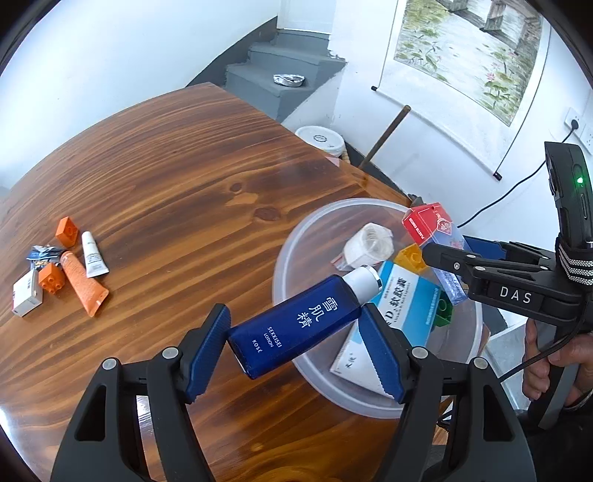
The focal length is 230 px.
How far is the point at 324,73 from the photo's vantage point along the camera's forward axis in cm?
101.3

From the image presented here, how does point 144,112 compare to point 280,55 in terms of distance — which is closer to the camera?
point 144,112

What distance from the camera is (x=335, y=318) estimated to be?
0.349 ft

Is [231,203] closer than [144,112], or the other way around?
[231,203]

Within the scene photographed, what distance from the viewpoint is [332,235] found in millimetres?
243

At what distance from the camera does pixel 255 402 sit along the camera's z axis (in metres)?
0.152

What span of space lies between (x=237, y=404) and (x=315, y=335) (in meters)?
0.112

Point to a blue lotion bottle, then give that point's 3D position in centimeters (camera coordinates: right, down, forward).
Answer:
[297,326], at (0.2, 3.7, 10.3)

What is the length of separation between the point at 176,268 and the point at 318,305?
0.550ft

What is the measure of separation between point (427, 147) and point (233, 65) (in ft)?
5.324

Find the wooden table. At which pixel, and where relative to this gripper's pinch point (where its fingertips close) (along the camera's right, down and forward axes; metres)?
(167, 178), offset (-0.185, -0.138, 0.159)

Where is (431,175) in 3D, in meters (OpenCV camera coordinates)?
(0.681, -0.357, 0.925)

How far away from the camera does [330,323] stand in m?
0.105

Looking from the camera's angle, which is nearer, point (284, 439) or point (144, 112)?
point (284, 439)

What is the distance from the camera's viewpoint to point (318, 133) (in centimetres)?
122.8

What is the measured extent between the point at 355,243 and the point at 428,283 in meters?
0.080

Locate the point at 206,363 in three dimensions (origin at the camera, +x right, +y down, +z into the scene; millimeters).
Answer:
(-35, 46, 78)

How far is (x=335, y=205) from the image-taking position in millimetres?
229

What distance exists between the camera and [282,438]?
0.136m
